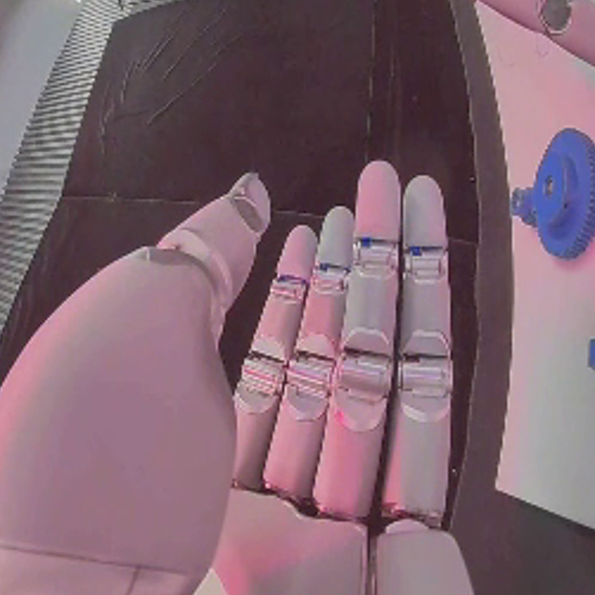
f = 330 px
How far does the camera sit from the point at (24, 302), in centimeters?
approx. 81.1 centimeters

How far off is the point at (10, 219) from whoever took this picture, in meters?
approx. 0.939 meters

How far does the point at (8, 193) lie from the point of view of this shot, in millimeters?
approx. 974 millimeters

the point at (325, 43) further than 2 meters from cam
nope

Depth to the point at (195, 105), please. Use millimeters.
approx. 866 millimeters

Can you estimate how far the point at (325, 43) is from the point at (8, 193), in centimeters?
approx. 137.2 centimeters

